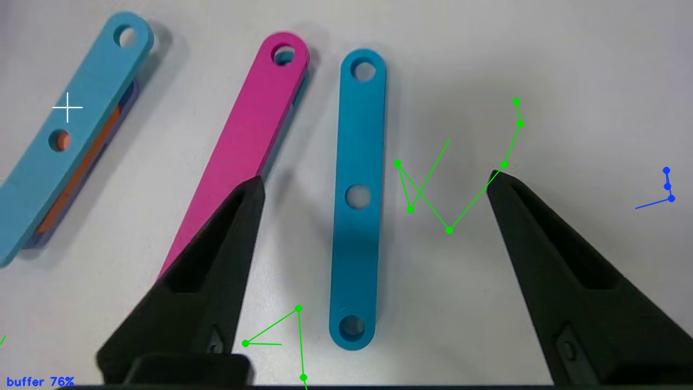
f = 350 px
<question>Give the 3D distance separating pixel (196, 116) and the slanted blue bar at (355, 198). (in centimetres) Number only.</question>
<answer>7.7</answer>
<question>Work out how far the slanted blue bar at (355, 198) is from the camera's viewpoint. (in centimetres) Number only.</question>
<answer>14.3</answer>
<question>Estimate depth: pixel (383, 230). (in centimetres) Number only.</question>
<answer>14.2</answer>
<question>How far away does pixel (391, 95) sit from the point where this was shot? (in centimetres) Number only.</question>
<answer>14.6</answer>
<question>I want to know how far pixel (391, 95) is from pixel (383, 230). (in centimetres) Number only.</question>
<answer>5.6</answer>
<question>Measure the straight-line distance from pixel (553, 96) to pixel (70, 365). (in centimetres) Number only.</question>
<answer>22.9</answer>
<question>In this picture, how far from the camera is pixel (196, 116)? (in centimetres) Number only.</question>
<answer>15.0</answer>
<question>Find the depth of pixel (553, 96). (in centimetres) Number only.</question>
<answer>14.2</answer>
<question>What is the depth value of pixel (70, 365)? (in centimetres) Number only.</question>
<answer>14.7</answer>
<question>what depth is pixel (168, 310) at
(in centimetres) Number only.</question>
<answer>7.4</answer>
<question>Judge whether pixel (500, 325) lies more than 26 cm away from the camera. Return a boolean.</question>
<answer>False</answer>
